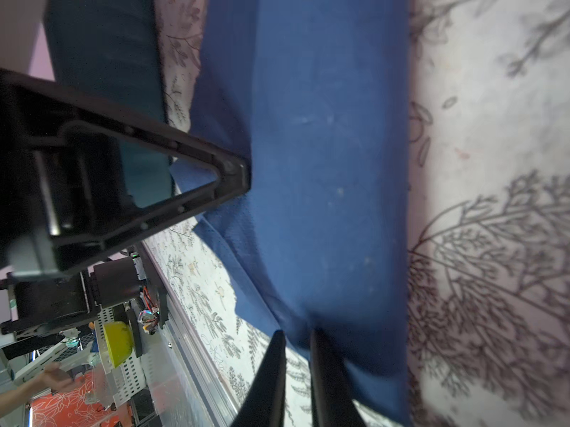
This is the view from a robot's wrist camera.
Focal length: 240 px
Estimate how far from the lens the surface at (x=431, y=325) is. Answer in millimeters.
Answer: approx. 67 millimeters
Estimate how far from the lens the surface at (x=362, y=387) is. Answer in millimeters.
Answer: approx. 86 millimeters
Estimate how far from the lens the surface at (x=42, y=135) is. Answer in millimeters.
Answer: approx. 83 millimeters
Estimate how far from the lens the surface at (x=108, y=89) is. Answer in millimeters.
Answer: approx. 174 millimeters
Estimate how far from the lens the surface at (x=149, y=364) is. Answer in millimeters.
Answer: approx. 609 millimeters
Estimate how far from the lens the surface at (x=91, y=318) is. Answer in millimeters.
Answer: approx. 352 millimeters
